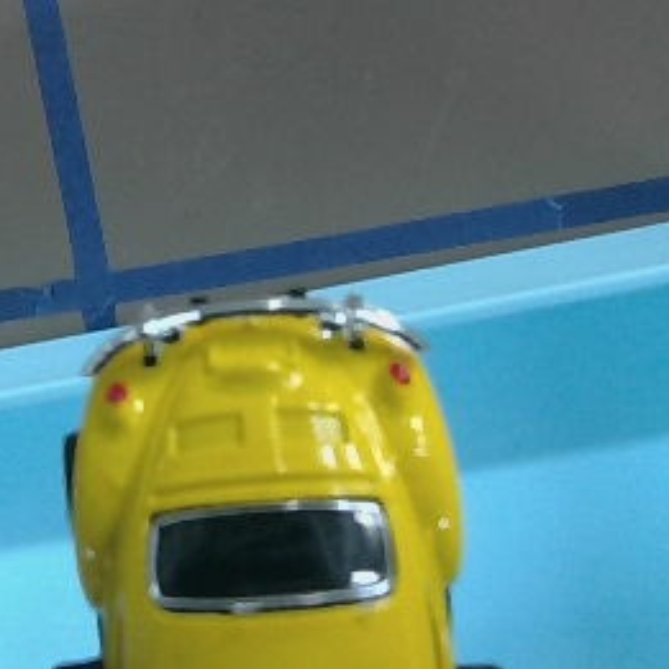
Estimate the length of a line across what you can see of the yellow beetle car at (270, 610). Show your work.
True span ≈ 4.1 cm
Endpoints: (101, 616), (447, 605)
Span in the image = sqrt((447 - 101)^2 + (616 - 605)^2) = 346 px
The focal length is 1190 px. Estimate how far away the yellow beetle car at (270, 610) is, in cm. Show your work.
Distance = focal length * true span / span in the image = 1190 * 4.1 / 346 = 14.1 cm
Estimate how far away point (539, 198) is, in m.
0.341
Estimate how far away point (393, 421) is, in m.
0.141
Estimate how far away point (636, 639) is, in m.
0.360
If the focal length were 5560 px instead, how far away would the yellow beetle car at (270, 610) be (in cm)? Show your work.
Distance = focal length * true span / span in the image = 5560 * 4.1 / 346 = 65.9 cm
